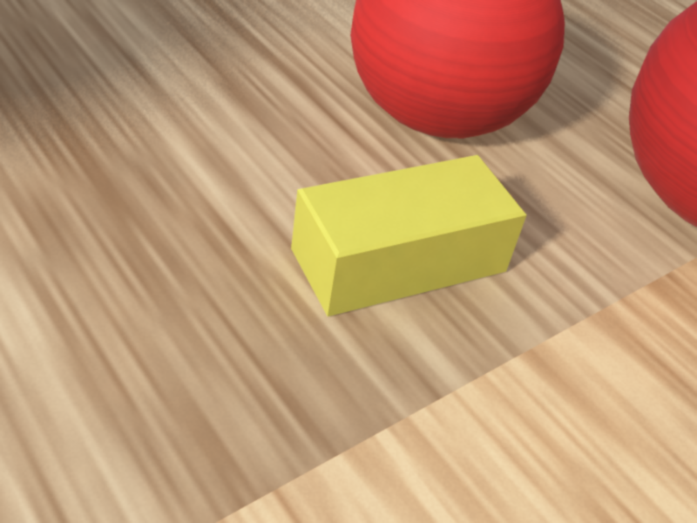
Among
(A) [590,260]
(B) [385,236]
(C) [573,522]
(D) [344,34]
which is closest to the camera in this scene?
(C) [573,522]

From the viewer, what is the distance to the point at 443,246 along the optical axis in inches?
8.67

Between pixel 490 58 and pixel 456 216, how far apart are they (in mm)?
52

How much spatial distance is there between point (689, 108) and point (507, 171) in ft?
0.209

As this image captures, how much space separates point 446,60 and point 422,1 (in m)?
0.018

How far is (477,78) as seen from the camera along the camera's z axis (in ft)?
0.801

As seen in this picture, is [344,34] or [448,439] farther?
[344,34]

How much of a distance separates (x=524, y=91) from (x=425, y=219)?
0.202 feet

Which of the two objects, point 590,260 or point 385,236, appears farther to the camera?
point 590,260

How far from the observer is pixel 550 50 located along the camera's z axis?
0.252 meters

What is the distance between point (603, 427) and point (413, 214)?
0.070 meters

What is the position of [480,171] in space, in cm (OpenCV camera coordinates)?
(3.6, -2.5, 23.5)

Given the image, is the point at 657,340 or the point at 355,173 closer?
the point at 657,340

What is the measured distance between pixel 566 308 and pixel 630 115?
66 mm

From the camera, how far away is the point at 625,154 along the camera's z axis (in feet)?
0.948

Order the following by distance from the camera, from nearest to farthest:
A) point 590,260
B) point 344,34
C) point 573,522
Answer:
1. point 573,522
2. point 590,260
3. point 344,34

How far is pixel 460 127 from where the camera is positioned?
0.260m

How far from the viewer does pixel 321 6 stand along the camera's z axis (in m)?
0.334

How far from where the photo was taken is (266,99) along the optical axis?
286mm

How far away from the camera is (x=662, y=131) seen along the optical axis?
0.235 meters

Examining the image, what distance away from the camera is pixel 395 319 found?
224 mm

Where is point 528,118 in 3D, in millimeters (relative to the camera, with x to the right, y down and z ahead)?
(62, -50, 297)

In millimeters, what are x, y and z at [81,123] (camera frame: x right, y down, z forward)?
(-83, -43, 265)
